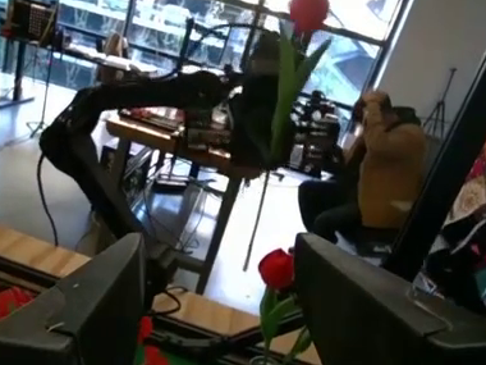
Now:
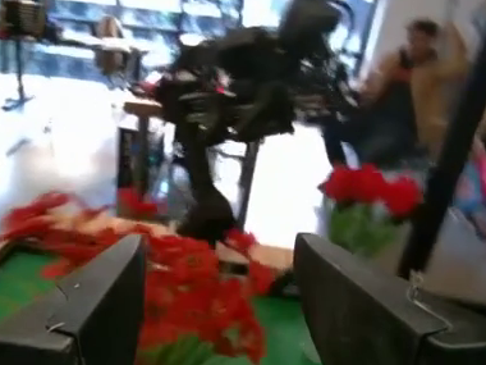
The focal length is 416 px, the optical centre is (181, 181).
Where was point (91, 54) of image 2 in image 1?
[93, 67]
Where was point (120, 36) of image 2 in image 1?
[125, 54]
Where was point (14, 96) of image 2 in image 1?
[9, 96]
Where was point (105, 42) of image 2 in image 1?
[107, 57]
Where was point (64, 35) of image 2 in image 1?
[70, 44]
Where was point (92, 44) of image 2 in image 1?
[94, 57]
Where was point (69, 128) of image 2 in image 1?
hidden
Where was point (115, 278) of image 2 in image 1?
on the gripper
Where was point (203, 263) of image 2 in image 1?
moved
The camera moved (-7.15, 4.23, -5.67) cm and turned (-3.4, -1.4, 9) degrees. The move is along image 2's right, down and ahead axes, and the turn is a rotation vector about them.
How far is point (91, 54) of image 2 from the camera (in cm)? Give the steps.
In image 1: (93, 67)
Lens distortion: small
With the camera's turn undone = (93, 67) rotated by (3.4, 1.4, -9) degrees = (83, 55)
Parallax in x = 83 - 91 = -8 px, too small to triangulate
Depth by eye ≈ 462.1 cm
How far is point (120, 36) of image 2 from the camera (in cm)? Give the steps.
In image 1: (125, 54)
Lens distortion: small
With the camera's turn undone = (125, 54) rotated by (3.4, 1.4, -9) degrees = (113, 37)
Parallax in x = 113 - 120 = -7 px, too small to triangulate
Depth by eye ≈ 460.8 cm
